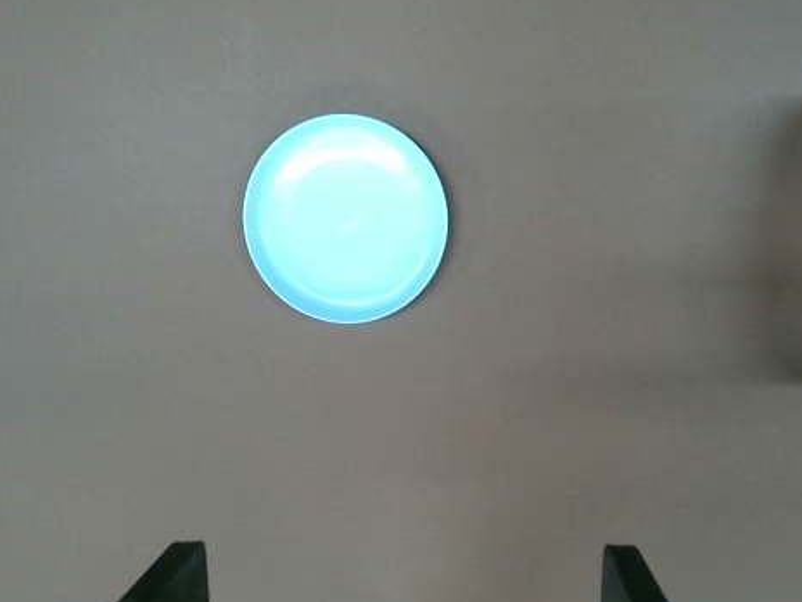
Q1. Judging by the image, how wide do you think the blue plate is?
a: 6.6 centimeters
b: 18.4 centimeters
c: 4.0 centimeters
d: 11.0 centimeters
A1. b

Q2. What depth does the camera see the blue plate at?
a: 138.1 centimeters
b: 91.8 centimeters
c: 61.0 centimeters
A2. c

